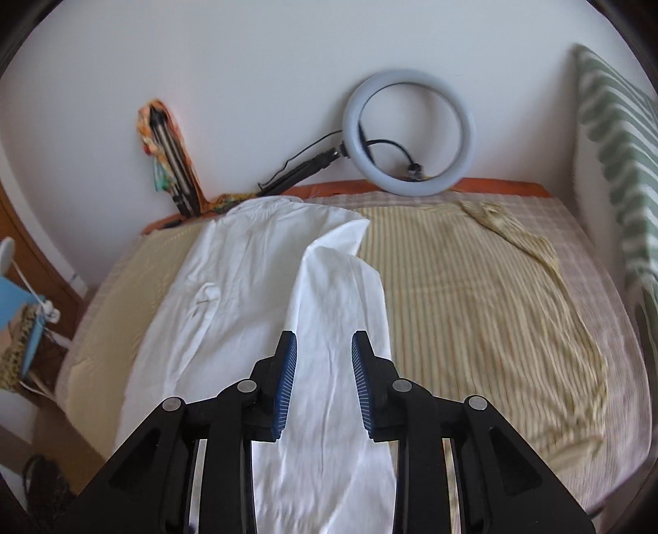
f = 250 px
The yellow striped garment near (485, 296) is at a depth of 25.2 cm.
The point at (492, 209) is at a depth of 34.1 cm.
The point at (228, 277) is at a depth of 35.7 cm.
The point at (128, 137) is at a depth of 41.1 cm.
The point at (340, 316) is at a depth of 26.0 cm.
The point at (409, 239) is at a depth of 34.4 cm.
